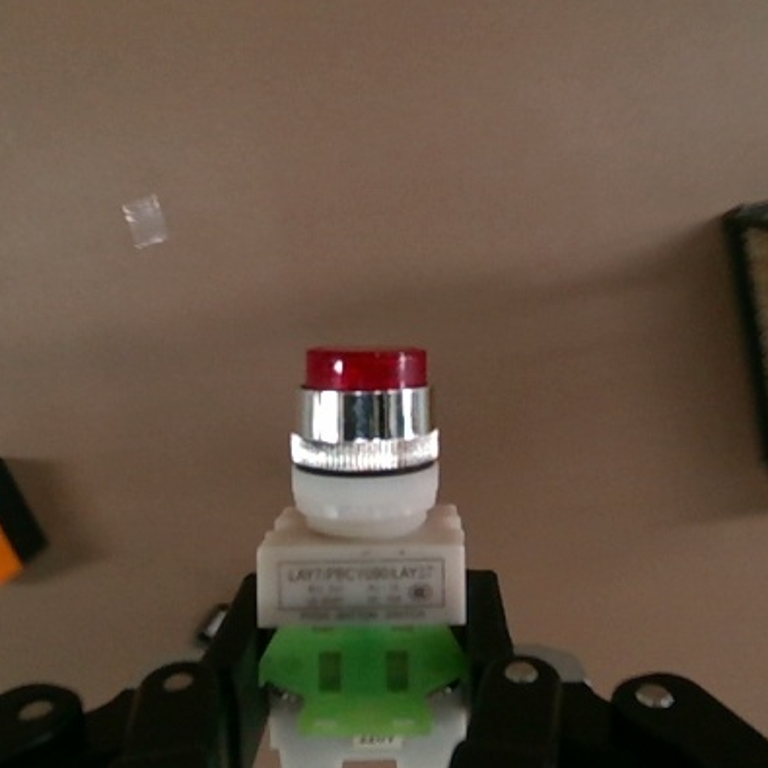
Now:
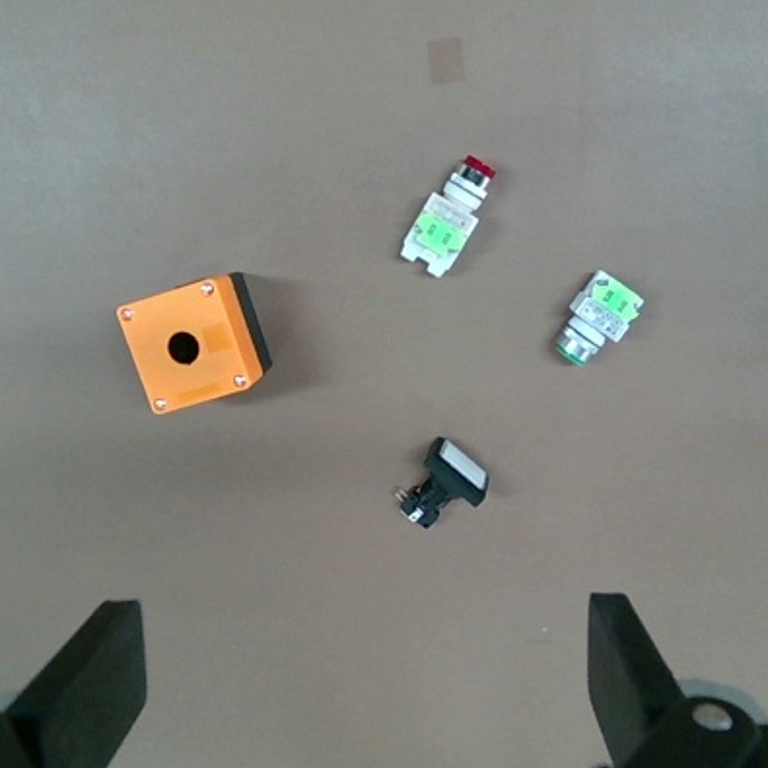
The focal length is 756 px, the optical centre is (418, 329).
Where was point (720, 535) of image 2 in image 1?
hidden
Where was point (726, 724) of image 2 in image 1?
on the gripper
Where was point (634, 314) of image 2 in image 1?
hidden
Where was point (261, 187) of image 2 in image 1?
[1, 371]
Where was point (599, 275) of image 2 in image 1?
hidden
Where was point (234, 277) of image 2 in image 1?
out of view
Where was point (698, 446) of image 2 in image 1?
hidden
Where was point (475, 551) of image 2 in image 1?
hidden
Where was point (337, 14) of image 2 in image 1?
[33, 189]
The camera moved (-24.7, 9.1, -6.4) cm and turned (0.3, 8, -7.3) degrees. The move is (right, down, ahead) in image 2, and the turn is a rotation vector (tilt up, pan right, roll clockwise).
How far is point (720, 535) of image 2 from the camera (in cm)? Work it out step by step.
Same point in image 1: hidden, so can't triangulate
Depth ≈ 56.7 cm
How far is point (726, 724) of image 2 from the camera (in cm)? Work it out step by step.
Same point in image 1: it moves with the camera, so can't triangulate
Depth ≈ 10.2 cm
